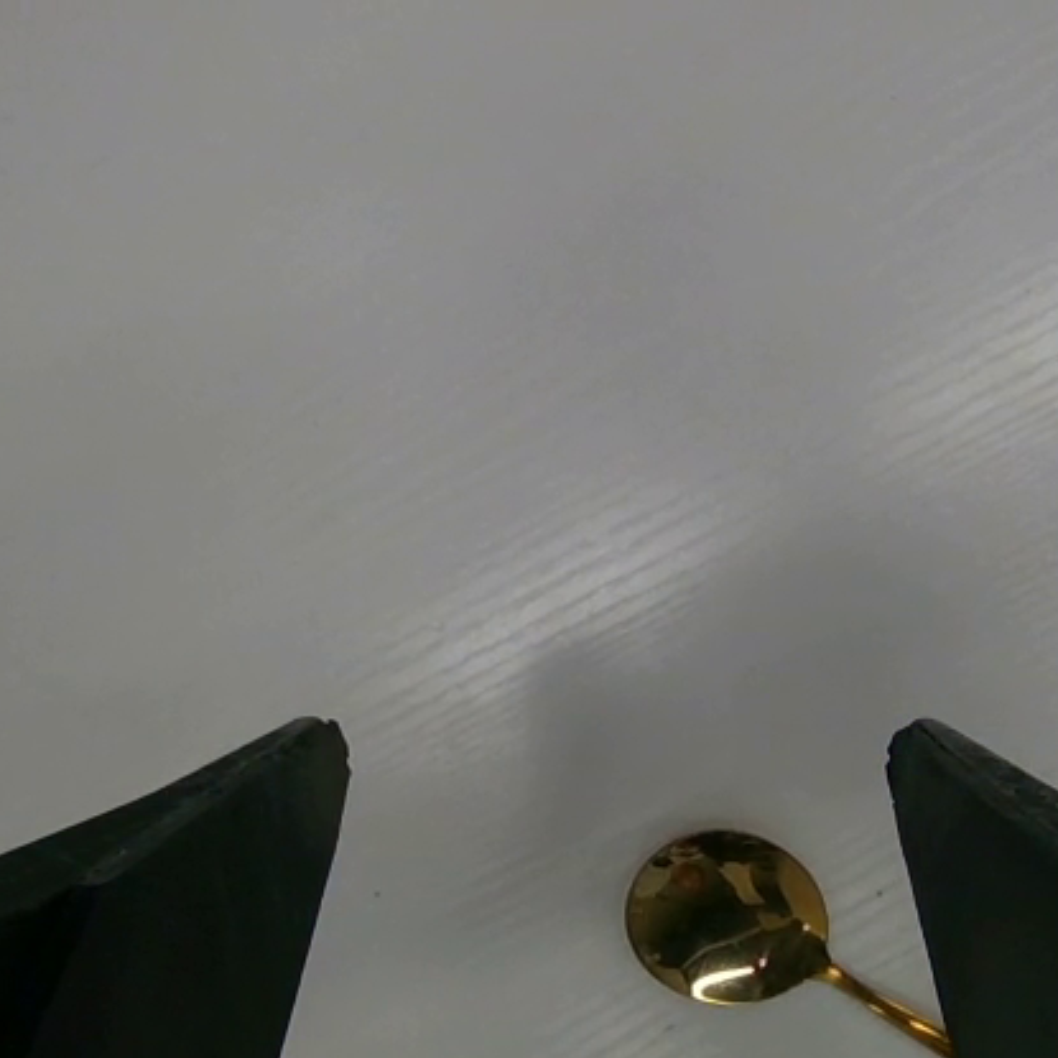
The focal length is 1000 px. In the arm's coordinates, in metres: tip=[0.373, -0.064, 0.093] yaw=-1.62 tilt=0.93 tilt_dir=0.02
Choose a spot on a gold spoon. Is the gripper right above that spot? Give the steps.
Gold spoon: pixel (730, 919)
Where the gripper would land: (660, 709)
Offset right in the image ~ 0.016 m
Offset up in the image ~ -0.042 m
Image right, in the arm's axes = (cos(yaw), sin(yaw)) = (cos(-1.62), sin(-1.62)) = (-0.049, -0.999)
Image up, in the arm's axes = (-sin(yaw), cos(yaw)) = (0.999, -0.049)
Move = offset right * image right + offset up * image up = 0.016 * (-0.049, -0.999) + (-0.042) * (0.999, -0.049) = (-0.043, -0.014) m
New position = tip + move = (0.373, -0.064) + (-0.043, -0.014) = (0.330, -0.078) m
Distance to move = sqrt((-0.043)**2 + (-0.014)**2) = 0.045 m
Lined up (within 0.02 m)? 0.045 >= 0.02, so no
